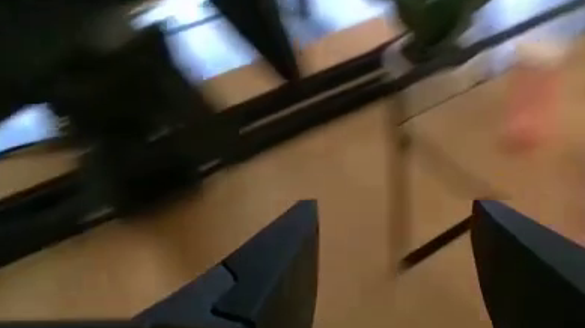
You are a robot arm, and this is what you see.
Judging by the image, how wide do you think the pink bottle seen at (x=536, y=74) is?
approx. 2.7 cm
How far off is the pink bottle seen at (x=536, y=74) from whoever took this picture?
approx. 25.0 cm
